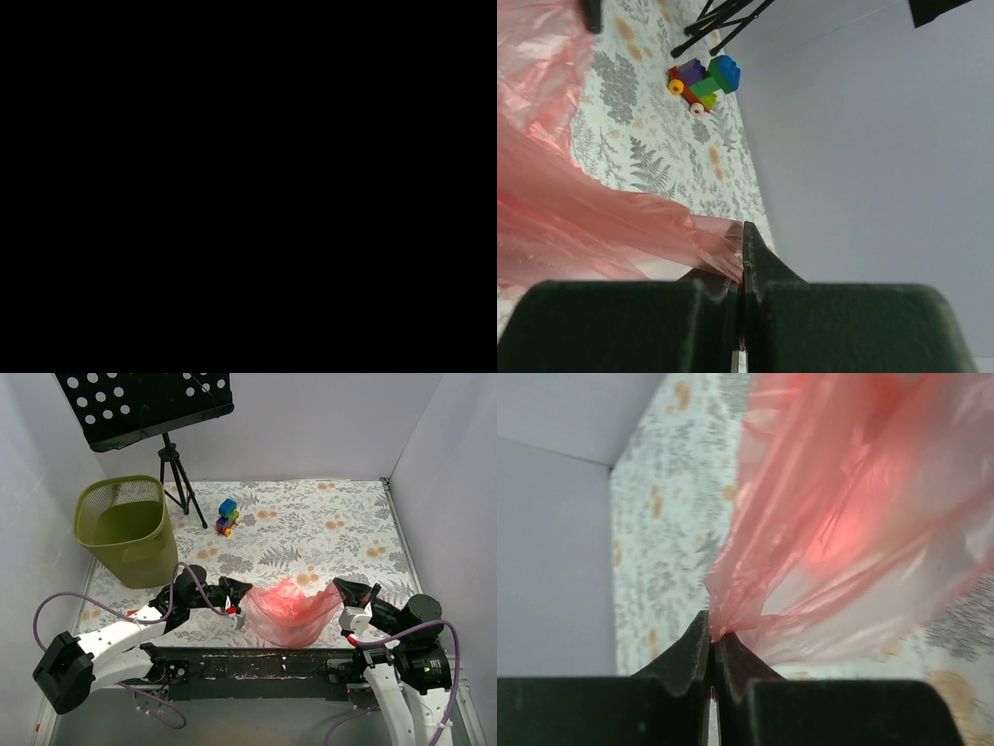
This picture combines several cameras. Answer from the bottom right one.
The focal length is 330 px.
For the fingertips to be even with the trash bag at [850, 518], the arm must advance 11 centimetres.
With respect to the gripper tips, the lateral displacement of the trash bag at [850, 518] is 10 centimetres right.
